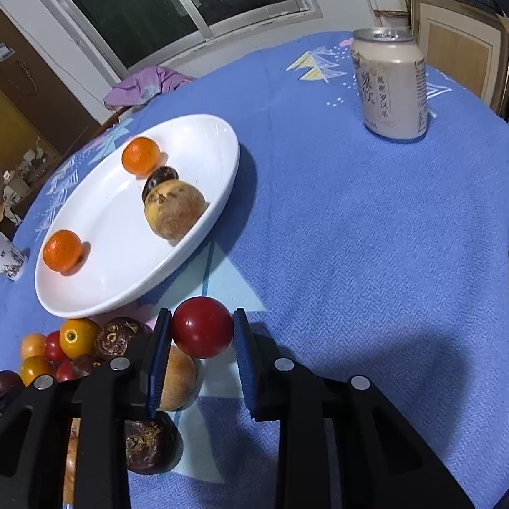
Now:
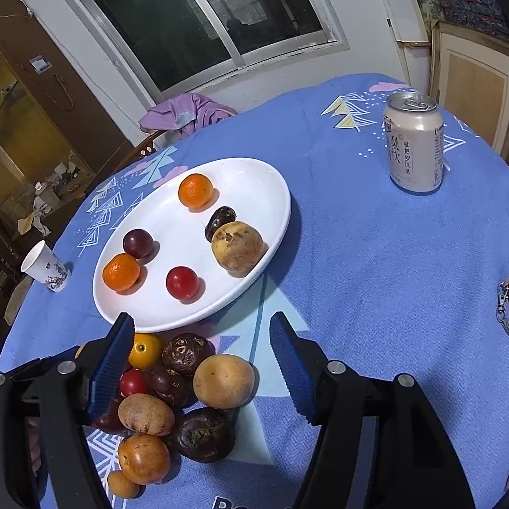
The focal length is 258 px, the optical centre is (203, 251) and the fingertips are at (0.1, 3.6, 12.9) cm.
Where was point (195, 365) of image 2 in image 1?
[126, 356]
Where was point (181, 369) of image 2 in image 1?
[111, 360]
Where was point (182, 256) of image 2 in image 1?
[124, 227]
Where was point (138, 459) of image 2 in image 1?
[71, 466]
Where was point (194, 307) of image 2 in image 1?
[127, 285]
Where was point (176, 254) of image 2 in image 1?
[118, 226]
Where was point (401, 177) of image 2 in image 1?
[377, 121]
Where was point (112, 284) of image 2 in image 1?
[53, 264]
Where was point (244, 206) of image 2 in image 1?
[191, 167]
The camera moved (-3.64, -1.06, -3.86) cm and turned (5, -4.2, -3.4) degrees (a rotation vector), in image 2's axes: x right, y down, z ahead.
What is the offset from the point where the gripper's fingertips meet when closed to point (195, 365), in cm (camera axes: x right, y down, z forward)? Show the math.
Same point in image 1: (126, 356)
Lens distortion: too large to triangulate
Estimated depth ≈ 18.6 cm
Right of the camera ≈ -0.6 cm
Down from the camera ≈ 8.9 cm
From the fingertips = (right, down, depth) - fingertips = (-0.6, 8.9, 18.6) - (0.1, 3.6, 12.9) = (-0.7, 5.3, 5.7) cm
Would the fingertips close on that exact spot? no
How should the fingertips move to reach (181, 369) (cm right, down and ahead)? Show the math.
Same point in image 1: (111, 360)
Lens distortion: too large to triangulate
Estimated depth ≈ 18.7 cm
Right of the camera ≈ -1.7 cm
Down from the camera ≈ 9.3 cm
From the fingertips = (right, down, depth) - fingertips = (-1.7, 9.3, 18.7) - (0.1, 3.6, 12.9) = (-1.8, 5.7, 5.8) cm
Would the fingertips close on that exact spot? no
